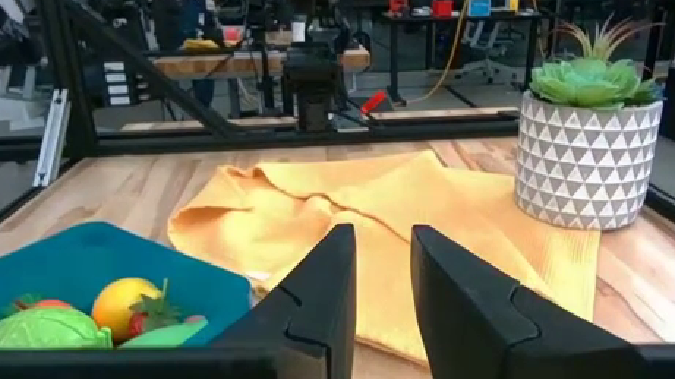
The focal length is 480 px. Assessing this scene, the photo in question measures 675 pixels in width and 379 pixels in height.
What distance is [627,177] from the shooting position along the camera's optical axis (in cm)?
44.7

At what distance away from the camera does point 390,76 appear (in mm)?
4411

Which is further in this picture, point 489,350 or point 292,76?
point 292,76

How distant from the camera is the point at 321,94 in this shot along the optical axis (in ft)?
2.403

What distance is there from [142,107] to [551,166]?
5.551 feet

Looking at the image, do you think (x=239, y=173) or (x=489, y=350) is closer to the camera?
(x=489, y=350)

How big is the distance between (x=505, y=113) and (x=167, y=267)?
0.679 meters

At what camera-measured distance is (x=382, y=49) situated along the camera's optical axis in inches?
177.38

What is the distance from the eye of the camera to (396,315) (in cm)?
35.6

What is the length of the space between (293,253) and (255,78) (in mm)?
1424

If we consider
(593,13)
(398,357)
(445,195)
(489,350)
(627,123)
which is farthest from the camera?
(593,13)

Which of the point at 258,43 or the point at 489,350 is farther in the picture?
the point at 258,43

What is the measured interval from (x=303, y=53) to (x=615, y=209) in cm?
46.9

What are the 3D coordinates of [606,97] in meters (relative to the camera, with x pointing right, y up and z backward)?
(0.246, 0.084, -0.423)

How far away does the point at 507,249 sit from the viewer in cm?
40.0

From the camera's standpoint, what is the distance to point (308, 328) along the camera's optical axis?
63mm

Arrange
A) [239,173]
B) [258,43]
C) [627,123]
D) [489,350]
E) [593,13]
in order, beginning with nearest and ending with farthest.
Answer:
1. [489,350]
2. [627,123]
3. [239,173]
4. [258,43]
5. [593,13]

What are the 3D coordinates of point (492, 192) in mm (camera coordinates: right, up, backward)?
(182, -3, -556)

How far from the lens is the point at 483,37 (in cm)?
468.1

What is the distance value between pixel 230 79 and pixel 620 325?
5.307 feet

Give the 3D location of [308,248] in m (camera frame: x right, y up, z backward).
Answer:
(-0.027, -0.054, -0.453)

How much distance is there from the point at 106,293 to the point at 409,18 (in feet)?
14.087

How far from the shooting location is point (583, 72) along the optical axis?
45.1 cm
